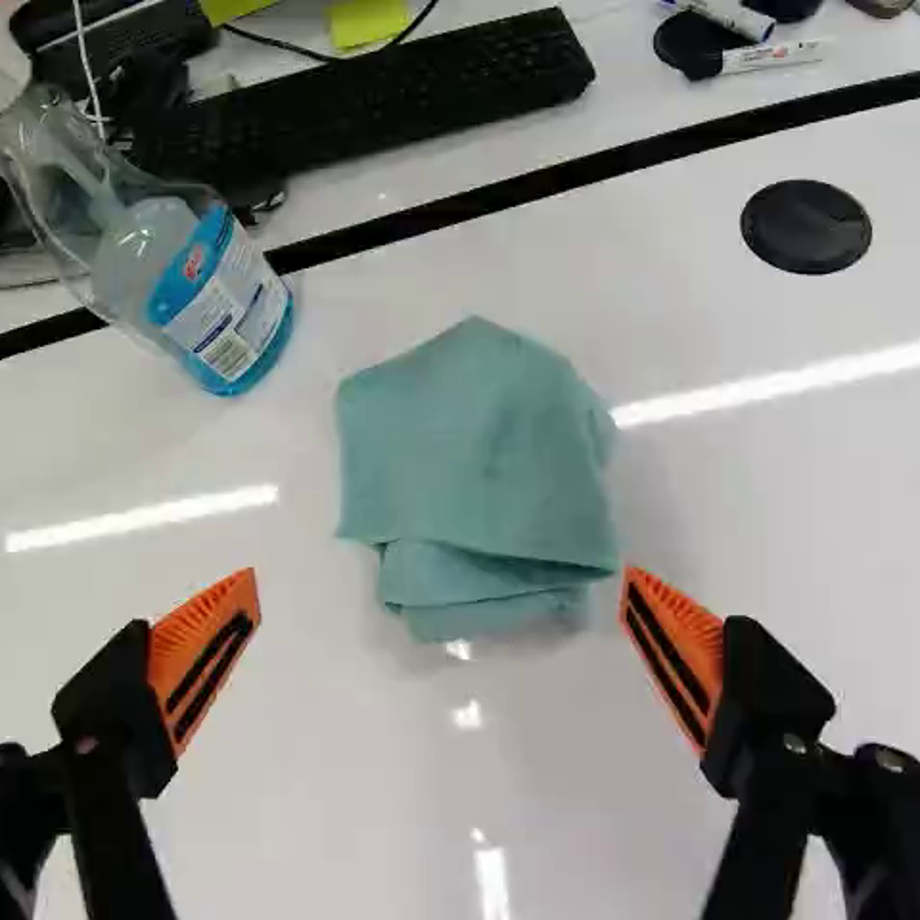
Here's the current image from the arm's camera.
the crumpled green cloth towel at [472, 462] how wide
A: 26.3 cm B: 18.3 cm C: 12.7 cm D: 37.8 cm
B
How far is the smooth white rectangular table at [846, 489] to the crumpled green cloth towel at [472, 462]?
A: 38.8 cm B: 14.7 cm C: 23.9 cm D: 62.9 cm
C
